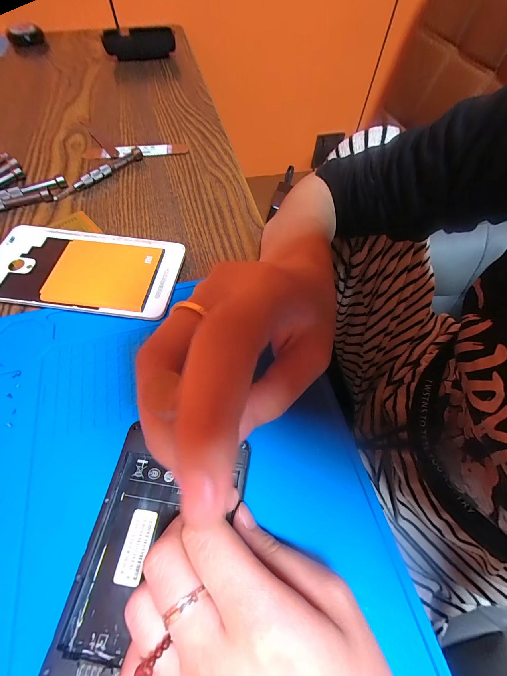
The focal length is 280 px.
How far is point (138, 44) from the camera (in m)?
0.438
